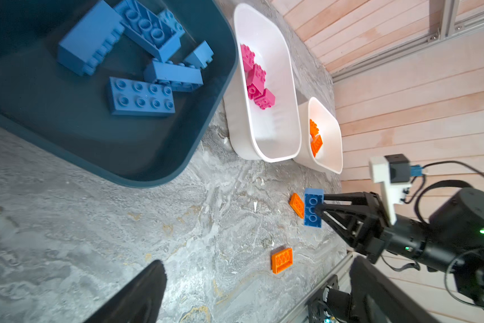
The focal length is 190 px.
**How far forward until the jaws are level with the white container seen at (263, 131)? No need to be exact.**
Roughly 0.33 m.

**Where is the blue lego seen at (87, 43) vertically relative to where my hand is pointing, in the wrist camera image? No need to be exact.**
0.10 m up.

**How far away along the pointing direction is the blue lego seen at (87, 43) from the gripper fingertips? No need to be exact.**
Roughly 0.14 m.

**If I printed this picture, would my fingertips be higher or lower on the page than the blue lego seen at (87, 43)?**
Lower.

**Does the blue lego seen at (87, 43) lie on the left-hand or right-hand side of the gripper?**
Left.

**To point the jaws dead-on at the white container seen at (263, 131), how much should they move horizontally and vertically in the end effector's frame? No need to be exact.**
0.02 m right, 0.05 m down.

